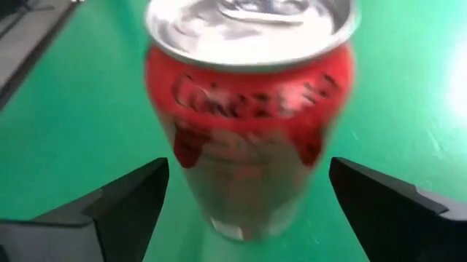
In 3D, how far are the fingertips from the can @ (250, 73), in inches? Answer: 2.8 in.
